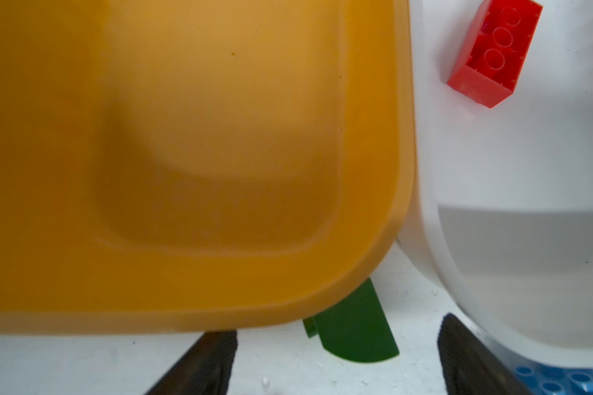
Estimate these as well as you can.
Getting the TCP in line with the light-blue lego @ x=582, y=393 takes 0.115 meters right and 0.051 meters down.
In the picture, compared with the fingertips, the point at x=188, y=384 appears lower.
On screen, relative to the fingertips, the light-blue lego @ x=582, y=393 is lower.
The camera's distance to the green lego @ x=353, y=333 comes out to 0.111 meters.
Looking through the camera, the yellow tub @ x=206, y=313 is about 0.075 meters away.
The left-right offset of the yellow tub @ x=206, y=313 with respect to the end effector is 0.036 meters left.
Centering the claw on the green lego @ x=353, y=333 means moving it 0.009 meters right and 0.017 meters down.
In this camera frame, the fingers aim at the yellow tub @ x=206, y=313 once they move up.
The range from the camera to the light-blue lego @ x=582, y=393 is 0.121 meters.
